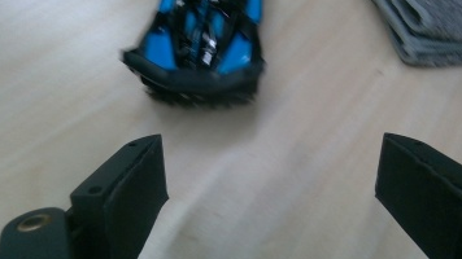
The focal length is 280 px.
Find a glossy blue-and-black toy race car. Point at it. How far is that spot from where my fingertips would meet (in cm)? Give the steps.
Where the fingertips would meet: at (268, 150), depth ≈ 11.4 cm
Glossy blue-and-black toy race car: at (195, 60), depth ≈ 14.9 cm
Ahead = object depth - fingertip depth = 14.9 - 11.4 = 3.5 cm
Right of the fingertips ≈ -3.5 cm
Down from the fingertips ≈ -4.6 cm
Distance = √(ahead² + right² + down²) = √(3.5² + (-3.5)² + (-4.6)²) = 6.8 cm
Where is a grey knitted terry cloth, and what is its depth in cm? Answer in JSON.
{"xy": [435, 42], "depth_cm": 19.1}
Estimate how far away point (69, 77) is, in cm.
16.5
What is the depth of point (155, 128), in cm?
15.0
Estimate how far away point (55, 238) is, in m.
0.054
